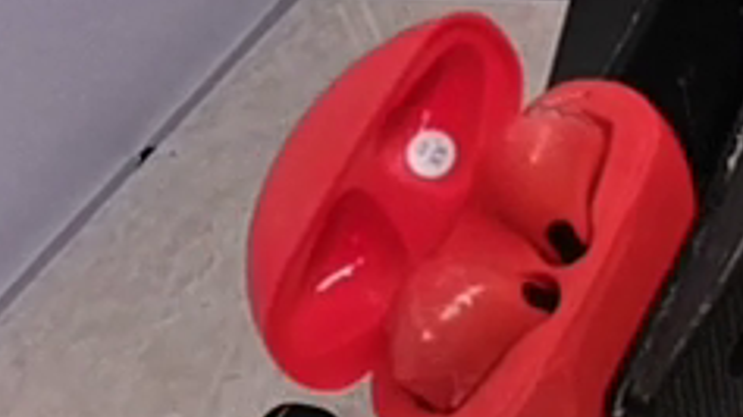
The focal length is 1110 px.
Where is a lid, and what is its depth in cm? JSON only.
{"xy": [368, 192], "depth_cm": 12.2}
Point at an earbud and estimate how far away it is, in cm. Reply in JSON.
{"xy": [540, 170], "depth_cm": 11.8}
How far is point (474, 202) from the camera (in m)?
0.123
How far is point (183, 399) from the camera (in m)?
0.590
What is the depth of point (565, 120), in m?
0.121
